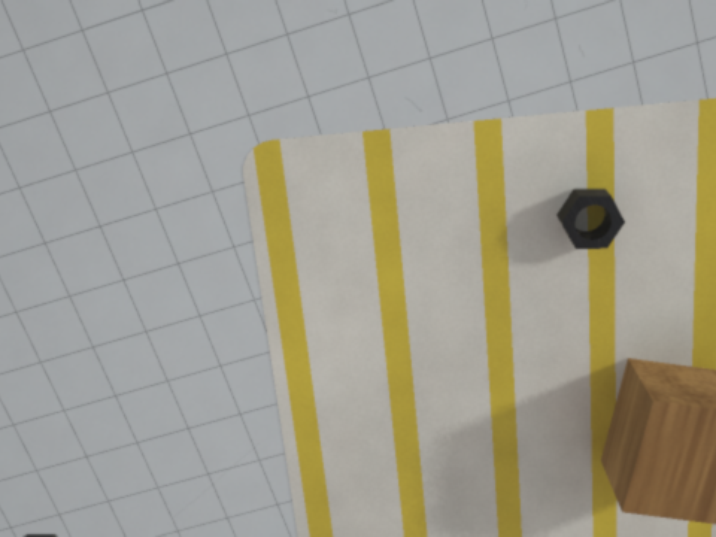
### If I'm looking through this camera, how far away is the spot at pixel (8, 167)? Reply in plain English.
The scene depth at the spot at pixel (8, 167) is 26.7 cm.

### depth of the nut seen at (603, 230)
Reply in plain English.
The range from the camera to the nut seen at (603, 230) is 26.2 cm.

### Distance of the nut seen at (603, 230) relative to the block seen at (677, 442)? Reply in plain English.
The estimated distance from the nut seen at (603, 230) to the block seen at (677, 442) is 6.5 cm.

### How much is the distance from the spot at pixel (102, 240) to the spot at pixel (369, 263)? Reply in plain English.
A straight line from the spot at pixel (102, 240) to the spot at pixel (369, 263) would be 8.1 cm long.

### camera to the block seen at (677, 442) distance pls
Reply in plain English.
The scene depth at the block seen at (677, 442) is 25.9 cm.

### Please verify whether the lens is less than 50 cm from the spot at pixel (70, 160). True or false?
true

